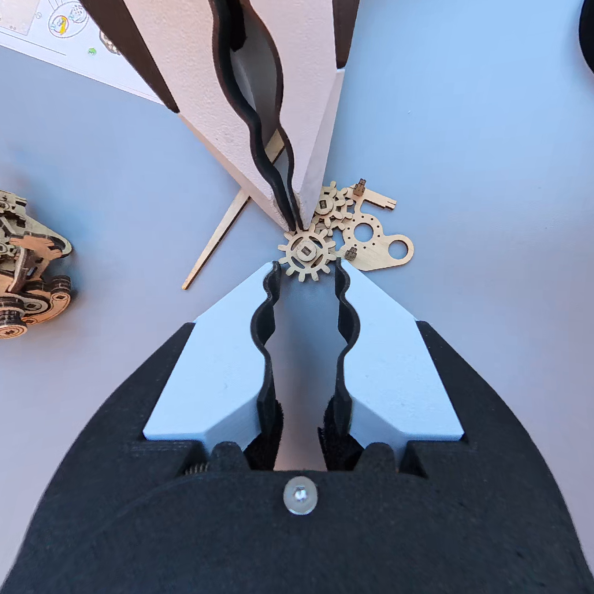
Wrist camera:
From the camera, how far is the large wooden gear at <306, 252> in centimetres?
15.4
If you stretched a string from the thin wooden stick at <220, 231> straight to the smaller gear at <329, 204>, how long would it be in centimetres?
6.0
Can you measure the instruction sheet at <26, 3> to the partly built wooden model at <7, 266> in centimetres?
16.0
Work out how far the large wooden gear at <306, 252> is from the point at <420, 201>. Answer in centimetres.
6.6
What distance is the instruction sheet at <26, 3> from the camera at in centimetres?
17.2
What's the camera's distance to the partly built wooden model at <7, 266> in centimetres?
14.0
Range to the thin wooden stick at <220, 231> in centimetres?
15.9
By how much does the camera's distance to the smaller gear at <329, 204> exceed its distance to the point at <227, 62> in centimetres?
4.7
